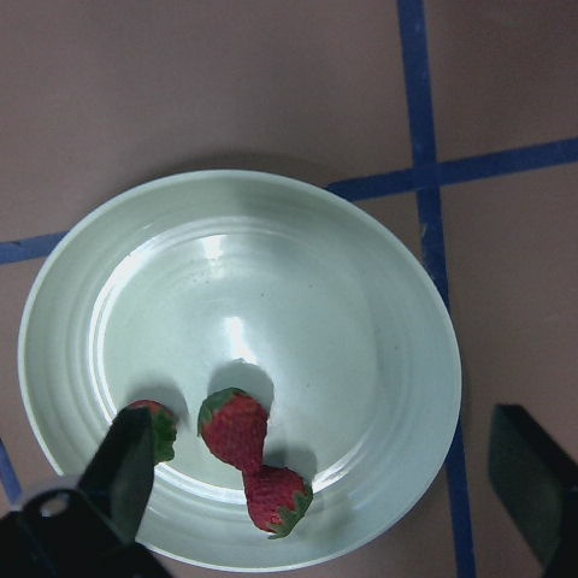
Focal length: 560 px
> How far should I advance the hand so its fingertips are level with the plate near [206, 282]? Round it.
10 cm
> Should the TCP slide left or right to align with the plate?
Left
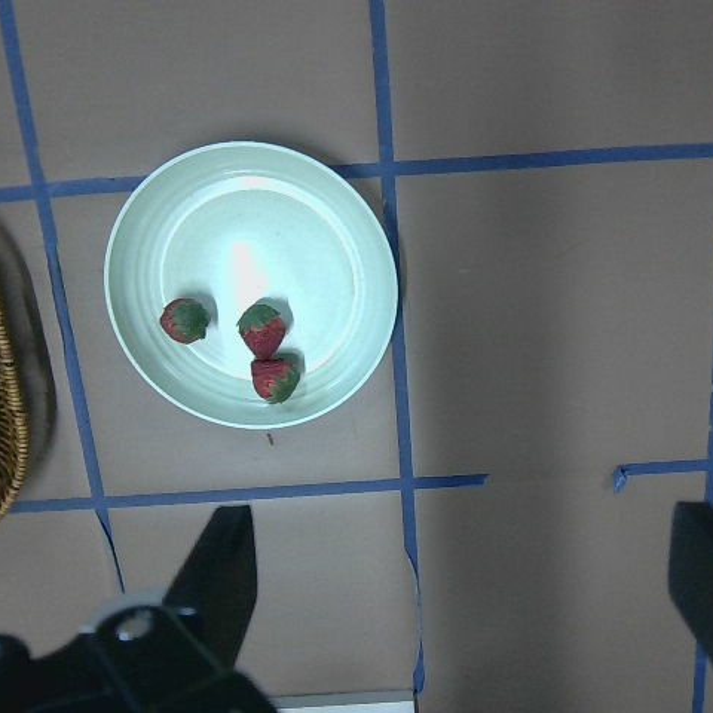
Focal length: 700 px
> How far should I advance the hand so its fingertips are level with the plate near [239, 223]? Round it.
34 cm
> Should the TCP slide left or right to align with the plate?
Left
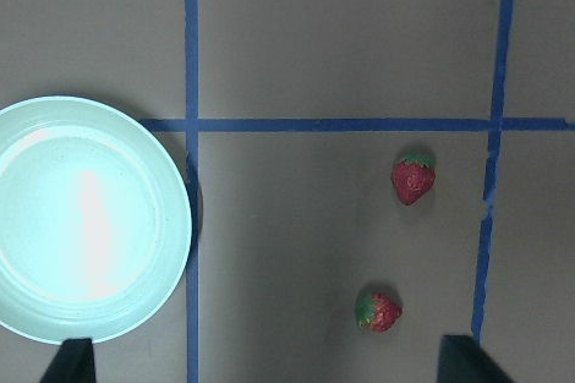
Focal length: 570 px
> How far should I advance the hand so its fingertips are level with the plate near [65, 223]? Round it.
30 cm
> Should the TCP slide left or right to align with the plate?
Left
